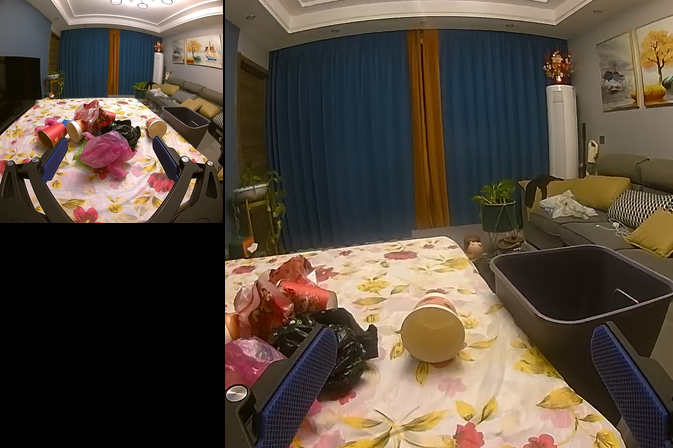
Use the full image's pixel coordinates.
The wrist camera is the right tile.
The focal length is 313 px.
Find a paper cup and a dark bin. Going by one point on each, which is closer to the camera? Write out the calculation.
Paper cup: at (433, 331), depth ~ 33.1 cm
Dark bin: at (584, 301), depth ~ 55.6 cm
Compare the depths: 33.1 < 55.6
Answer: paper cup
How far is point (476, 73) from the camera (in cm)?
321.9
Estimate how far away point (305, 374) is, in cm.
8.3
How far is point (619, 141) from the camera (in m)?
2.800
